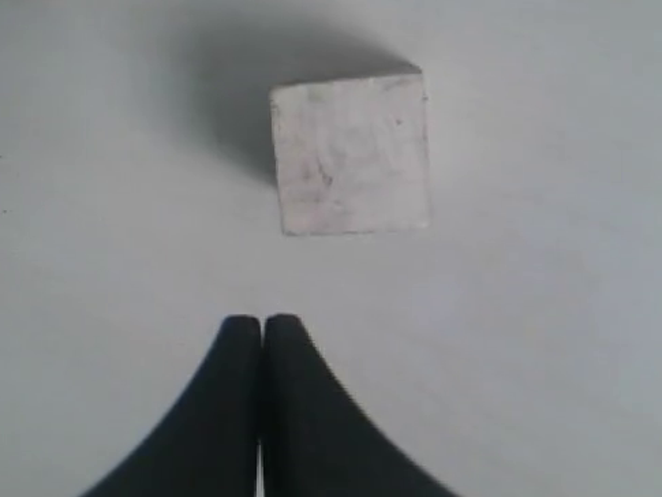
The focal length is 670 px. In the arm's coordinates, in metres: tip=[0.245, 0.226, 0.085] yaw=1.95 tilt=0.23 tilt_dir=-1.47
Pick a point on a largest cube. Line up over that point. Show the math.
Largest cube: pixel (350, 137)
Spot straight below the gripper: (302, 240)
Error right in the image ~ 0.010 m
Error up in the image ~ 0.027 m
Image right, in the arm's axes = (cos(yaw), sin(yaw)) = (cos(1.95), sin(1.95)) = (-0.370, 0.929)
Image up, in the arm's axes = (-sin(yaw), cos(yaw)) = (-0.929, -0.370)
Move = error right * image right + error up * image up = 0.010 * (-0.370, 0.929) + 0.027 * (-0.929, -0.370) = (-0.029, -0.001) m
Goal = tip + move = (0.245, 0.226) + (-0.029, -0.001) = (0.216, 0.225) m
Distance to move = sqrt((-0.029)**2 + (-0.001)**2) = 0.029 m
Lined up already (within 0.02 m)? 0.029 >= 0.02, so no
